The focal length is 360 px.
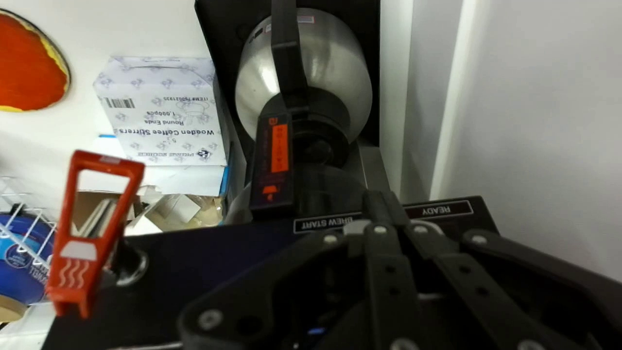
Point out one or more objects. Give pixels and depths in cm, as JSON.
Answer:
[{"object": "printed white box", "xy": [160, 116], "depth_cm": 47.7}, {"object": "boxy black coffeemaker", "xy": [194, 272], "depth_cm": 17.8}]

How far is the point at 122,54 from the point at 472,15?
0.429 m

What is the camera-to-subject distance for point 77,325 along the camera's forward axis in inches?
6.39

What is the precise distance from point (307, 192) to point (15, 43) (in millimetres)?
463

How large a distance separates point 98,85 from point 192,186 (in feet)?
0.606

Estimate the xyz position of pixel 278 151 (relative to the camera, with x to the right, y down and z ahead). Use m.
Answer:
(-0.022, -0.014, 0.217)

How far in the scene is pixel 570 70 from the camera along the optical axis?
212mm

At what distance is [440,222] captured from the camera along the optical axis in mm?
180

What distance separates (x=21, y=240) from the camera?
25.12 inches

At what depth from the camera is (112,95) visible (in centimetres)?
44.8

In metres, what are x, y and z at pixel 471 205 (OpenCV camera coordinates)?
(0.082, 0.016, 0.185)

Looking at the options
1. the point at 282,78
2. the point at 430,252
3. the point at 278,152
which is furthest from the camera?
the point at 282,78

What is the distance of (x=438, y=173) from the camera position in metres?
0.458

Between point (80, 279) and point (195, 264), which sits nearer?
point (80, 279)

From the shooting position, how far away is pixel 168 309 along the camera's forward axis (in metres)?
0.166

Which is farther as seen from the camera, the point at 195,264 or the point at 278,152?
the point at 278,152

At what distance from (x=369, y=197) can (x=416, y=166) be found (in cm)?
41.8

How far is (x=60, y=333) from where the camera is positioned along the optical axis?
6.30 inches
